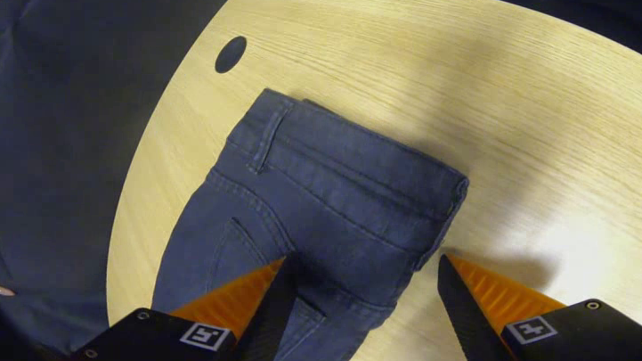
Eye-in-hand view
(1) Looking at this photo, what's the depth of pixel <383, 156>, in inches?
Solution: 6.3 inches.
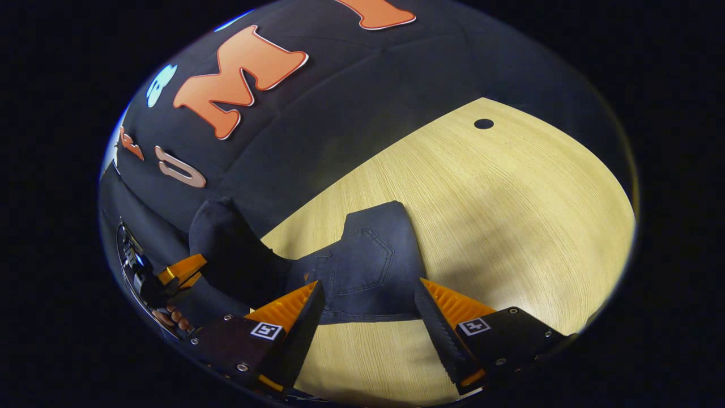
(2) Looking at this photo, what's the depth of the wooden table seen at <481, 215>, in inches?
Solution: 9.7 inches.
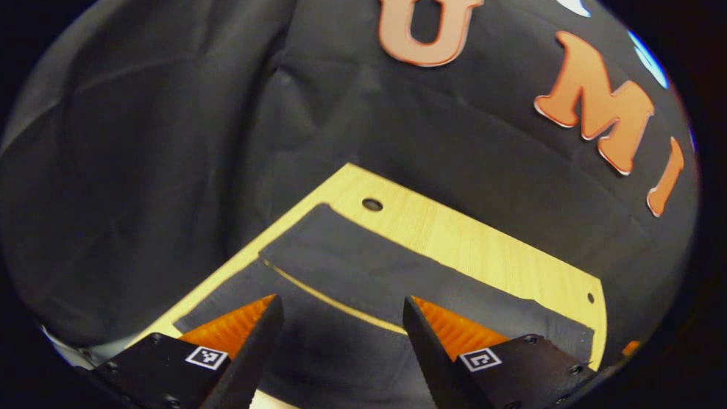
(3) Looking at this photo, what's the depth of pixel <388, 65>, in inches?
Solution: 20.8 inches.
